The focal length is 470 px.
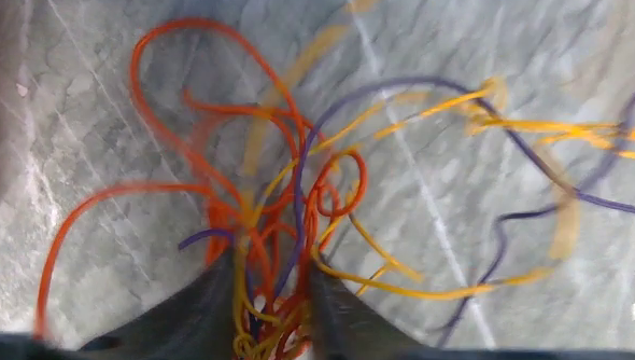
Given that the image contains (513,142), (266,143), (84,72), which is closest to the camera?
(84,72)

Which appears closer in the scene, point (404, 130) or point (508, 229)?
point (404, 130)

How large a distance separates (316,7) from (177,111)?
54 mm

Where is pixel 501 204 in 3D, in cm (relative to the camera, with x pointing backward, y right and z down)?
(-18.5, 7.2, 1.0)

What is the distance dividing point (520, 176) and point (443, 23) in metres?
0.068

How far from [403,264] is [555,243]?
0.073 metres

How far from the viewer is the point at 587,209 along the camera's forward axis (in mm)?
202

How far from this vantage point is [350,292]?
0.338ft

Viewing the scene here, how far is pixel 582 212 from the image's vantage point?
20.1cm

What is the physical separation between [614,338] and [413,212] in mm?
134

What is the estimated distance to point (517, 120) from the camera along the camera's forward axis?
180mm

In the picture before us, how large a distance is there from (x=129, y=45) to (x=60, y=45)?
0.018 meters

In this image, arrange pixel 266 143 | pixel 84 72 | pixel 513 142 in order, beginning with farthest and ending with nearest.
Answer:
pixel 513 142
pixel 266 143
pixel 84 72

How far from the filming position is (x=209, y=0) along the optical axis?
13.6 centimetres

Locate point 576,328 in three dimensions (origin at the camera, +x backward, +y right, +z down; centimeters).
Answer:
(-21.4, 11.8, 6.8)

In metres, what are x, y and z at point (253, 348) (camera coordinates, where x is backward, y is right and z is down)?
(-0.134, -0.019, 0.050)

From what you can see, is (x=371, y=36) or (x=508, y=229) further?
(x=508, y=229)

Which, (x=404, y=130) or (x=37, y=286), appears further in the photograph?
(x=404, y=130)

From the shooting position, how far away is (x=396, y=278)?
0.176m

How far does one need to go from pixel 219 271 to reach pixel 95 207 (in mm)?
48

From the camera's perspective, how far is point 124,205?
5.43 inches

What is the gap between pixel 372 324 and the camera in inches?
3.42

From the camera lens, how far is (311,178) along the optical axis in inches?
6.15
